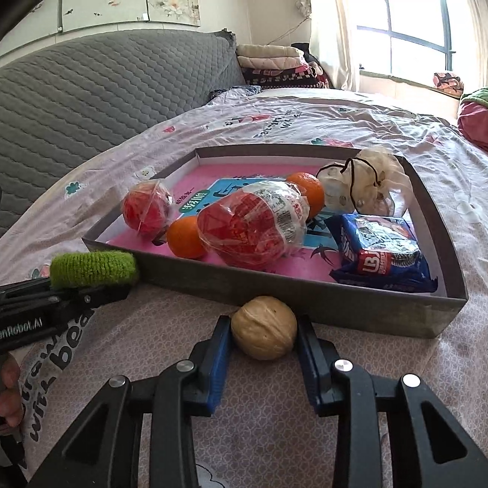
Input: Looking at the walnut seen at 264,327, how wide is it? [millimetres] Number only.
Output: 32
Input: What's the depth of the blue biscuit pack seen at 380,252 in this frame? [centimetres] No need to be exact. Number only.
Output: 12
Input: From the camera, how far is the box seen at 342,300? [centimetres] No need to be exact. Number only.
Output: 11
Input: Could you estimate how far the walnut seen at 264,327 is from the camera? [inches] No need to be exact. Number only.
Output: 4
